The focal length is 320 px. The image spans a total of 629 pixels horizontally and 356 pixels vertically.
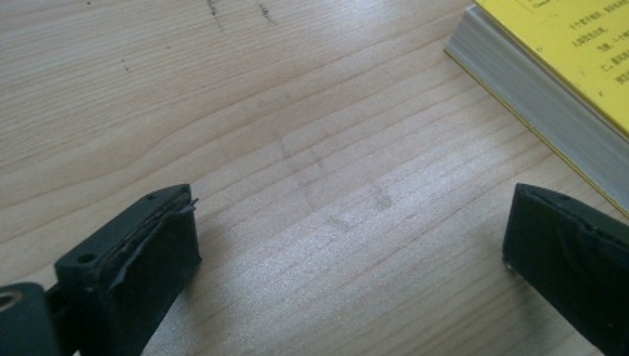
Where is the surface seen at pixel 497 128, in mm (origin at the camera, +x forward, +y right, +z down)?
(117, 66, -18)

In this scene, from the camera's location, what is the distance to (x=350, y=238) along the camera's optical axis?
0.327 ft

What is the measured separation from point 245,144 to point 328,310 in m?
0.062

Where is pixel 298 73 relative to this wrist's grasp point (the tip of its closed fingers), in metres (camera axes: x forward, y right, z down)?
(0.016, -0.016, -0.049)

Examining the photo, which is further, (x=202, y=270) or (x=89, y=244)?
(x=202, y=270)

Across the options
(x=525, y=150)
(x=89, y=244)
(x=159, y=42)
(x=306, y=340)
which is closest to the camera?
(x=89, y=244)

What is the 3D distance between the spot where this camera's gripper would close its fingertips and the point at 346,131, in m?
0.025

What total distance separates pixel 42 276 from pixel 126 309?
0.195 feet

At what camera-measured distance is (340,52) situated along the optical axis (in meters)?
0.134

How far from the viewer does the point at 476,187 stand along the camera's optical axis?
10.6cm

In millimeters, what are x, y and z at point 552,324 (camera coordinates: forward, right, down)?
(88, 66, 40)

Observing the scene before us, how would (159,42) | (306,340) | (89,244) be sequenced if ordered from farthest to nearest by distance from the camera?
(159,42), (306,340), (89,244)

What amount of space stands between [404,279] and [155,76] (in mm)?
121

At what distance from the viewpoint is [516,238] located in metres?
0.081

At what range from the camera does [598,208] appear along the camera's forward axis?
10.3cm

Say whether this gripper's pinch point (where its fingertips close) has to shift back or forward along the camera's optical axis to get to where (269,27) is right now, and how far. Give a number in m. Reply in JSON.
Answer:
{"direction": "forward", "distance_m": 0.028}

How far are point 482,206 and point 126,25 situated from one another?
0.164 m

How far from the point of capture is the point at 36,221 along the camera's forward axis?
104 mm

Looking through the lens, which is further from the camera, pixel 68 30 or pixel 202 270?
pixel 68 30

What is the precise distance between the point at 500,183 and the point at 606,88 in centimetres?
4.0

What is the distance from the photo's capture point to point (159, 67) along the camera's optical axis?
0.132 metres

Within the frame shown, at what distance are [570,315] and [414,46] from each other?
4.28 inches

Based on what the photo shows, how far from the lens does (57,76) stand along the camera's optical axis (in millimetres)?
131

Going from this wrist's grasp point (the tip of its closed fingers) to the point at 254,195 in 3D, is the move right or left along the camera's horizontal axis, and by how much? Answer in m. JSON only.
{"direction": "left", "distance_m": 0.030}

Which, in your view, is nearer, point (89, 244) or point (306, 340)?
point (89, 244)

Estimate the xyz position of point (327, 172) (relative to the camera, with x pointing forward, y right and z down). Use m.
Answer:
(0.110, 0.004, -0.002)

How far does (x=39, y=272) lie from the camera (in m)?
0.097
